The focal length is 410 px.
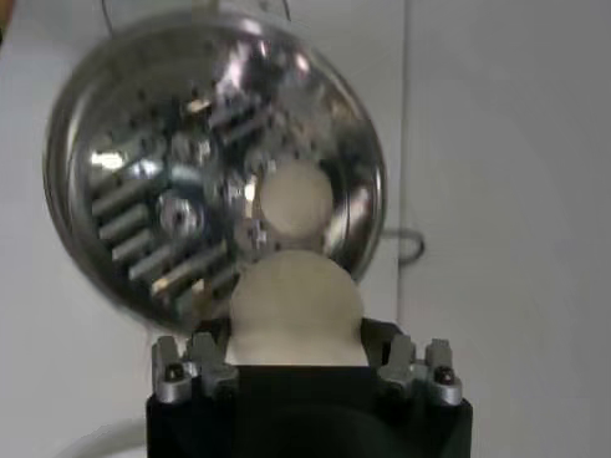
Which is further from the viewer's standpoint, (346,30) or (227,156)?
(346,30)

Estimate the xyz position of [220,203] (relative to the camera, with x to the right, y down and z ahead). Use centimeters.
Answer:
(-8.5, -2.5, 40.4)

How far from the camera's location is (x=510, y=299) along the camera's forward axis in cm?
69.6

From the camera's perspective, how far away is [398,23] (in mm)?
754

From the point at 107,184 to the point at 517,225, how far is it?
2.190 ft

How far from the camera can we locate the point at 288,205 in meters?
0.388

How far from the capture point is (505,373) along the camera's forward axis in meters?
0.659

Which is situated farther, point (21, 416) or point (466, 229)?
point (466, 229)

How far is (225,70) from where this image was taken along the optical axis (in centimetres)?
42.1

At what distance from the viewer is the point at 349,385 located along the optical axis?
0.513 ft

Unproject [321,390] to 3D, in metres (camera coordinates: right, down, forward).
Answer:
(0.006, 0.060, 0.153)

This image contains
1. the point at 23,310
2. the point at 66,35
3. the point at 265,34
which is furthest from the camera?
the point at 66,35

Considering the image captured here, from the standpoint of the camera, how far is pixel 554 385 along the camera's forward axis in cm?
68.6

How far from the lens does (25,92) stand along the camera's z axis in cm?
49.6

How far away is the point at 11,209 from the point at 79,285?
12.2 centimetres

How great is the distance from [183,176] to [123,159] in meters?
0.058

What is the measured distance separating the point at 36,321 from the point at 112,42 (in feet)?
1.061

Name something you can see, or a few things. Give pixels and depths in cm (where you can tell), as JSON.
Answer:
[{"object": "held bun", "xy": [295, 309]}, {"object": "steamer", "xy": [208, 174], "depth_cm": 40.6}]
